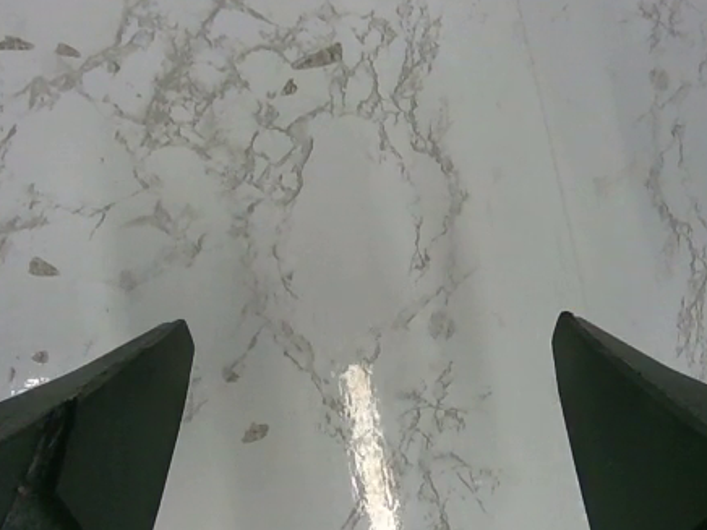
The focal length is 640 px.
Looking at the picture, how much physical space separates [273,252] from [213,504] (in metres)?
0.103

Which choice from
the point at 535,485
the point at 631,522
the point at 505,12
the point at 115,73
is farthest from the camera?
the point at 505,12

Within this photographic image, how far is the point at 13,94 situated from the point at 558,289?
25.3 cm

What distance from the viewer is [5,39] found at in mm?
256

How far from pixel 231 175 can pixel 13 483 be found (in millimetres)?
203

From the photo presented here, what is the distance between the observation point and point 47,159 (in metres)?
0.253

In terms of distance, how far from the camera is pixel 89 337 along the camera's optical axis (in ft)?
0.811

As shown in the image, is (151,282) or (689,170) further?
(689,170)

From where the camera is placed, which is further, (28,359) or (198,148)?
(198,148)

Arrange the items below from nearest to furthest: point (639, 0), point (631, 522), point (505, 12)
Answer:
point (631, 522) < point (505, 12) < point (639, 0)

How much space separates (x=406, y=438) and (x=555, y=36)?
22.0cm

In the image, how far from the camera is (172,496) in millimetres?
246

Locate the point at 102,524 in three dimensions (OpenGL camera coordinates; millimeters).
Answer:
(-40, -42, -104)

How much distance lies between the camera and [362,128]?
0.957 ft

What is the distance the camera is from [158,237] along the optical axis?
0.260m

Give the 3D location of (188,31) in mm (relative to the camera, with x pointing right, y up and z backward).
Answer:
(-71, 101, -277)

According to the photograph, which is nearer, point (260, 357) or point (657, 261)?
point (260, 357)

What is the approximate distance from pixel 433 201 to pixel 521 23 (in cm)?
11.2

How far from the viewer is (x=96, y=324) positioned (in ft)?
0.815

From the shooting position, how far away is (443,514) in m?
0.274

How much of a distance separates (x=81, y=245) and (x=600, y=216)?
0.243 meters

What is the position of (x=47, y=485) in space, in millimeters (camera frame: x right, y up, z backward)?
(-41, -30, -88)

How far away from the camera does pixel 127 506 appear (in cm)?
11.3
